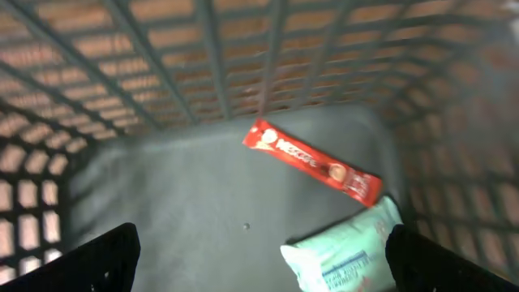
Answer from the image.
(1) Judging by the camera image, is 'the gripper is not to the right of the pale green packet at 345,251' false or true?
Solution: True
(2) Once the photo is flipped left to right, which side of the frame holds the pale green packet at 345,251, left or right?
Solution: Left
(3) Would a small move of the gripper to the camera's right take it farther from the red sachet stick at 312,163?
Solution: No
